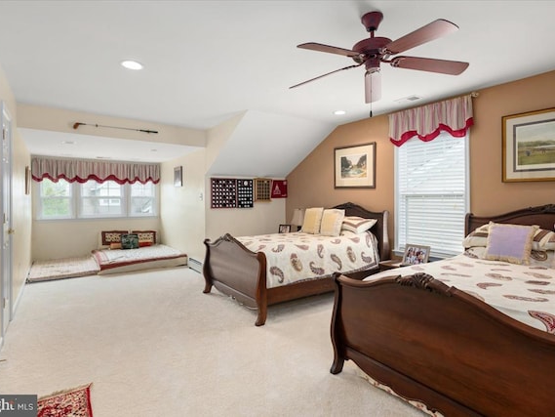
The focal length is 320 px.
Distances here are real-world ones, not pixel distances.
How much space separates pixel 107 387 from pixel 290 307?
2.05m

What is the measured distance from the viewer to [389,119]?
435 cm

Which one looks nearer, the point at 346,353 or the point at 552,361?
the point at 552,361

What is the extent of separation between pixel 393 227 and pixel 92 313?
3880mm

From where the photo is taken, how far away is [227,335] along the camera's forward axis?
299cm

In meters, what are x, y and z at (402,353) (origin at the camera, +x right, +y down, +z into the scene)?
(0.74, 0.86, 1.88)

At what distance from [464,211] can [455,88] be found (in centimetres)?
138

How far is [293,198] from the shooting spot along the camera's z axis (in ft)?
20.0

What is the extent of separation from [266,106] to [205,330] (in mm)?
2778

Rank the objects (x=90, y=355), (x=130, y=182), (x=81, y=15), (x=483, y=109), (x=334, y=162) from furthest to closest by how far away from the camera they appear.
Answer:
1. (x=130, y=182)
2. (x=334, y=162)
3. (x=483, y=109)
4. (x=90, y=355)
5. (x=81, y=15)

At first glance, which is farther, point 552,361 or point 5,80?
point 5,80

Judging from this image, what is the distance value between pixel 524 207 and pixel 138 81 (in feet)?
13.4

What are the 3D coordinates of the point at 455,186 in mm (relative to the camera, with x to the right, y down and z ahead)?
(2123, -267, 3758)

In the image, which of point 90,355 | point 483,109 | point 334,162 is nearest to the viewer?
point 90,355

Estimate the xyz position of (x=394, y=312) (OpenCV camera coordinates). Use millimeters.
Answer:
(712, 634, 1926)

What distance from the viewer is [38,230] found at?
6352 millimetres

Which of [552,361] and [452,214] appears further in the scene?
[452,214]

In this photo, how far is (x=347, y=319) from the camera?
2.26 meters

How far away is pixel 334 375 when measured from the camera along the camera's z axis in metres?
2.27

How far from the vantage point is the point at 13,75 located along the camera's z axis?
9.93ft

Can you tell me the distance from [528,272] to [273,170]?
4.17 meters

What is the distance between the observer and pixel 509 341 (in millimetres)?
1416

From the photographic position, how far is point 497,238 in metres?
2.94
